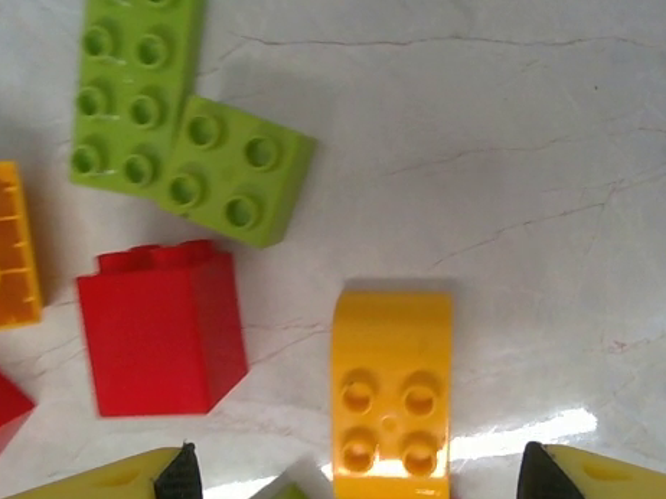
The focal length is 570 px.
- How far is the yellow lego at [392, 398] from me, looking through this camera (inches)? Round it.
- 6 inches.
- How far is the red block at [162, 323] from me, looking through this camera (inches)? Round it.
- 6 inches.
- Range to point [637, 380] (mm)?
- 152 millimeters.
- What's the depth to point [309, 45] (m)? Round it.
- 0.16 meters.
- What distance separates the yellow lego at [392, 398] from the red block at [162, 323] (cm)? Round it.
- 6 centimeters.
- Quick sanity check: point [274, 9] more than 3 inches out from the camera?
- Yes.
